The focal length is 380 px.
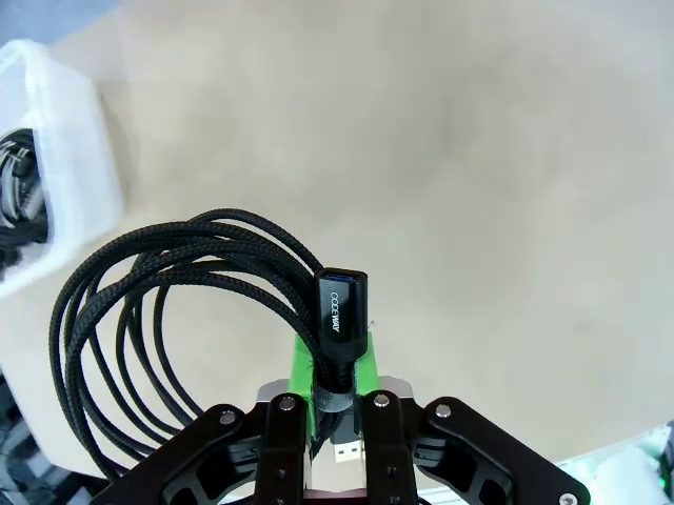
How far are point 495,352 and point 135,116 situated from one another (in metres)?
0.423

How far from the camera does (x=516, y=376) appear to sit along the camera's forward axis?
0.340 m

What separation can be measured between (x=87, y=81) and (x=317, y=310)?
360 mm

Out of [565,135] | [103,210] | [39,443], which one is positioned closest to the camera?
[565,135]

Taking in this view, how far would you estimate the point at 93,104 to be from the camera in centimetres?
30.8

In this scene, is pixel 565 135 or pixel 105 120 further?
pixel 105 120

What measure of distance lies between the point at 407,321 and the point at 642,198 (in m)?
0.272

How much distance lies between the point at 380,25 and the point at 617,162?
0.833 feet

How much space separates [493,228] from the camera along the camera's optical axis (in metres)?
0.313

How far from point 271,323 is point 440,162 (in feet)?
0.697

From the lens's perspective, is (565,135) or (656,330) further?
(656,330)

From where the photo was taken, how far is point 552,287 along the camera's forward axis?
1.042 ft

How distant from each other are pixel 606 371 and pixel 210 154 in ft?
1.518

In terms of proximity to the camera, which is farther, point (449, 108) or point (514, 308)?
point (514, 308)

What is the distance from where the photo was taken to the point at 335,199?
1.061 feet

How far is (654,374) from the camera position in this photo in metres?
0.322

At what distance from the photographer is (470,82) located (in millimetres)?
288

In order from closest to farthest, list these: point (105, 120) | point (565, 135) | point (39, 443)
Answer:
1. point (565, 135)
2. point (105, 120)
3. point (39, 443)

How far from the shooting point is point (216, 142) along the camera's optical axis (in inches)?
12.75

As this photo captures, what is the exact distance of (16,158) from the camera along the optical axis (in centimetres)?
29.9

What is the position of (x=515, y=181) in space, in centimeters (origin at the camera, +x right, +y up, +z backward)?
(15.6, 6.8, -30.2)

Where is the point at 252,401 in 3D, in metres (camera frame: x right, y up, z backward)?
(-0.088, -0.151, -0.379)

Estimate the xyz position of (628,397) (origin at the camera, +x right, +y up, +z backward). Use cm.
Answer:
(34.2, -16.2, -33.1)
